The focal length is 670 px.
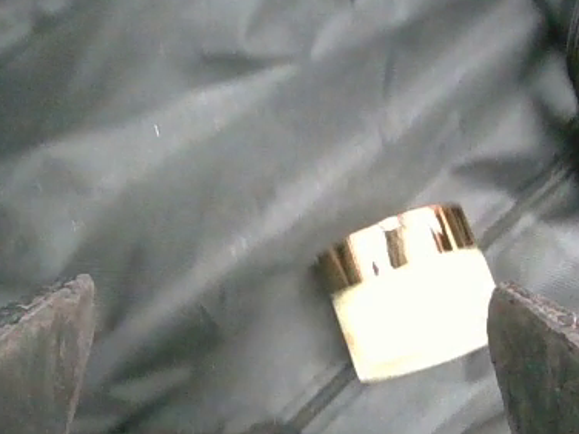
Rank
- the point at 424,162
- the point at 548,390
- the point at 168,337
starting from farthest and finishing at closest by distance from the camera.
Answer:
the point at 424,162, the point at 168,337, the point at 548,390

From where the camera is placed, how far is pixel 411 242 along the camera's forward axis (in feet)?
0.746

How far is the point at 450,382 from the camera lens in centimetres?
25.7

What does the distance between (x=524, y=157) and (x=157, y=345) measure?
0.536ft

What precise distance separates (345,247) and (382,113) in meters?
0.057

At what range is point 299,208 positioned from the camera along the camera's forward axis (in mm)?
250

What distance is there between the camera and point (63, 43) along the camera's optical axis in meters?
0.237

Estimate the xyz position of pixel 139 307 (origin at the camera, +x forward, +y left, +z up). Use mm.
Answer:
(244, 55, -33)

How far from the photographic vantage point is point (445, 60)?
0.863 ft

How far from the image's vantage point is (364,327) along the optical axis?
234 millimetres

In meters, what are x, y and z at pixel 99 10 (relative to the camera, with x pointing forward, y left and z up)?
(0.237, 0.068, 0.074)

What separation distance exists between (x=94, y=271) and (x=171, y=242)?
30 millimetres

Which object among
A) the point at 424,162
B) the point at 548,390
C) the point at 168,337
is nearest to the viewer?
the point at 548,390

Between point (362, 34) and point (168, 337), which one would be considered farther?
point (362, 34)

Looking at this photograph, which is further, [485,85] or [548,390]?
[485,85]

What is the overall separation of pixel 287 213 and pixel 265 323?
0.043m

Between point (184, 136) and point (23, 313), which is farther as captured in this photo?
point (184, 136)

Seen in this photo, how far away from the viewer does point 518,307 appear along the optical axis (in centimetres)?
13.0

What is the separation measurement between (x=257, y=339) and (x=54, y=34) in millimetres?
132

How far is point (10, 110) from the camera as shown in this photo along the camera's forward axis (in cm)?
24.0

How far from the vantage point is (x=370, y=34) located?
0.275m

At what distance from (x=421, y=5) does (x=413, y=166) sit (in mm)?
71

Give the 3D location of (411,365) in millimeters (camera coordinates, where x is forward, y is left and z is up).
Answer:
(232, -43, -52)
